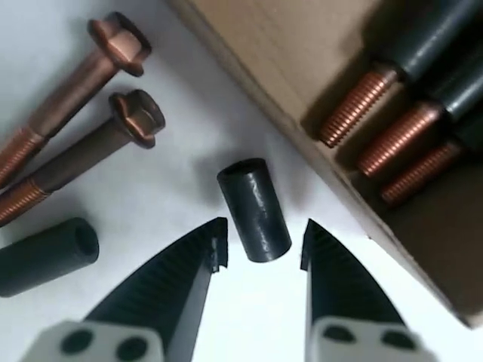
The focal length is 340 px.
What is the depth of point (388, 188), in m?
0.128
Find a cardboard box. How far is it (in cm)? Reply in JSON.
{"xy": [302, 52], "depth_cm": 11.7}
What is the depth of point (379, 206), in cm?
13.4
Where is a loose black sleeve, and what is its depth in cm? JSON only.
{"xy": [253, 204], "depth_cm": 11.9}
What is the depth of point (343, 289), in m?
0.094
